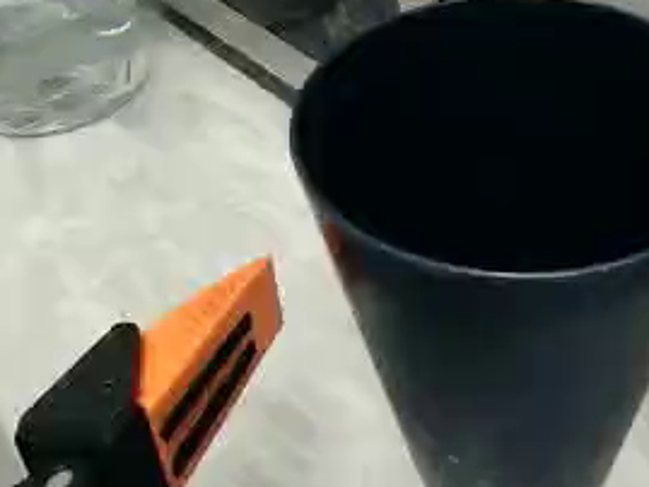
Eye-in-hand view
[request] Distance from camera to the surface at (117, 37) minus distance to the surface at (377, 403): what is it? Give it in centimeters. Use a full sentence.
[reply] Seen from the camera, the surface at (117, 37) lies further off than the surface at (377, 403) by about 13.7 centimetres.
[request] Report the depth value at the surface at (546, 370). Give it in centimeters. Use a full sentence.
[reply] The estimated depth of the surface at (546, 370) from the camera is 9.3 centimetres.
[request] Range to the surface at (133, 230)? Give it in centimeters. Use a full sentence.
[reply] From the lens, the surface at (133, 230) is about 33.6 centimetres away.
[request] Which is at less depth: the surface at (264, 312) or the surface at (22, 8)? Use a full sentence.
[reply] Comparing the surface at (264, 312) and the surface at (22, 8), the smaller distance from the camera belongs to the surface at (264, 312).
